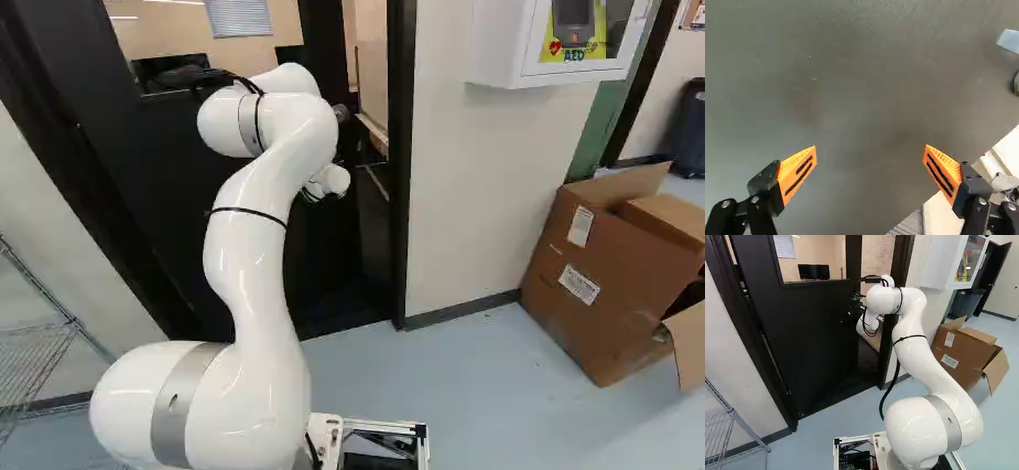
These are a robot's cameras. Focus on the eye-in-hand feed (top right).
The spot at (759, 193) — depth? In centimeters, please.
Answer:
10.5
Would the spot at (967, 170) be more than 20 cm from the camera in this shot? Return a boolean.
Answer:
False
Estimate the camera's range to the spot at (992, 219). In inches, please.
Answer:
3.8
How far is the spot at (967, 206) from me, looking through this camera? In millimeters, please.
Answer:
103
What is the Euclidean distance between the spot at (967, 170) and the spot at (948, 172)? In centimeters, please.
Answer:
1.5
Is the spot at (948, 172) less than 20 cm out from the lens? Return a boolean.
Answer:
True
